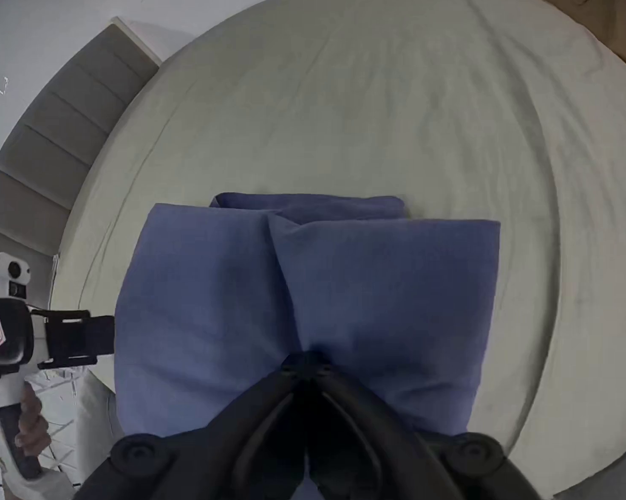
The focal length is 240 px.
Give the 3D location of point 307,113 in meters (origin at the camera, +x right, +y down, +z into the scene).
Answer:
(-0.004, -0.124, 0.197)

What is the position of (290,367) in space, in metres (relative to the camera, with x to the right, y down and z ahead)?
(-0.009, 0.046, 0.087)

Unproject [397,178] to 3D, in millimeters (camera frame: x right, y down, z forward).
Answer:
(54, -46, 146)

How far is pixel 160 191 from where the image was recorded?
0.247 m

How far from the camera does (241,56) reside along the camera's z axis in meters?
0.322

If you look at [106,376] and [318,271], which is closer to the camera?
[318,271]

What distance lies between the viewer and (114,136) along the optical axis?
51.3 centimetres

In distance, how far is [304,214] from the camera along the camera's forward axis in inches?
6.06

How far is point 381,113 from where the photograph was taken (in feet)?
0.552

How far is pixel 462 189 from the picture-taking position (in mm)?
127

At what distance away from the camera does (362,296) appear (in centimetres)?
11.1

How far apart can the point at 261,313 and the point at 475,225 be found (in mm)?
124

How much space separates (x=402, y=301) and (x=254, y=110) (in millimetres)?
238

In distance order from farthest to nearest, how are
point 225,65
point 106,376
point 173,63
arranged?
point 173,63 → point 225,65 → point 106,376

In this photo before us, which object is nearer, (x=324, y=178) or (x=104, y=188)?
(x=324, y=178)

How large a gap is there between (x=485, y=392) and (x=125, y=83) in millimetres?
1239

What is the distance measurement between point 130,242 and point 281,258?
0.237 meters

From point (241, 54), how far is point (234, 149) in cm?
28.0

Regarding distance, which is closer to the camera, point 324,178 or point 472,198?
point 472,198

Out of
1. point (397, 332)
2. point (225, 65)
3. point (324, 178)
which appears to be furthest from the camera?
point (225, 65)

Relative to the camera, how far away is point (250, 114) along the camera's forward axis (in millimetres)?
229

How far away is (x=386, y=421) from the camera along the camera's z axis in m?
0.057

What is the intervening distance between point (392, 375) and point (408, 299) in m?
0.037
